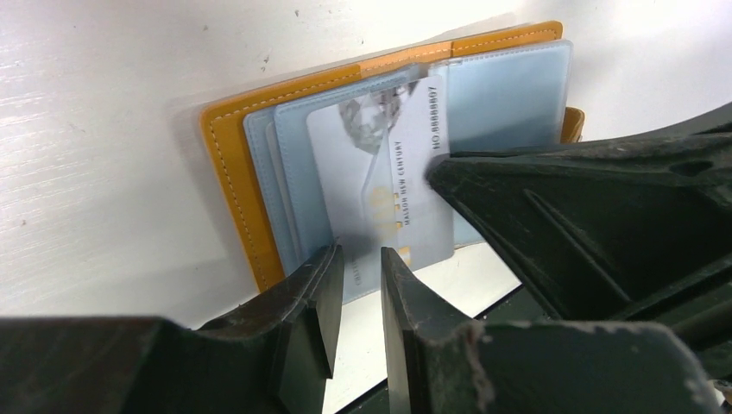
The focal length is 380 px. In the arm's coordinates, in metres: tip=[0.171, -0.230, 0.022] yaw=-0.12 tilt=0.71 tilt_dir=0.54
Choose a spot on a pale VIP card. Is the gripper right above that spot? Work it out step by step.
Pale VIP card: at (380, 133)
Spot straight below the gripper: (350, 245)
Offset right in the picture ≈ 0.013 m
Offset up in the picture ≈ 0.045 m
Picture right, in the arm's axes = (cos(yaw), sin(yaw)) = (cos(-0.12), sin(-0.12)) = (0.993, -0.120)
Picture up, in the arm's axes = (-sin(yaw), cos(yaw)) = (0.120, 0.993)
Move = offset right * picture right + offset up * picture up = 0.013 * (0.993, -0.120) + 0.045 * (0.120, 0.993) = (0.018, 0.043) m
Goal = tip + move = (0.171, -0.230) + (0.018, 0.043) = (0.189, -0.187) m
Length of the move = sqrt(0.018^2 + 0.043^2) = 0.047 m
Lined up (within 0.02 m)? 0.047 >= 0.02, so no
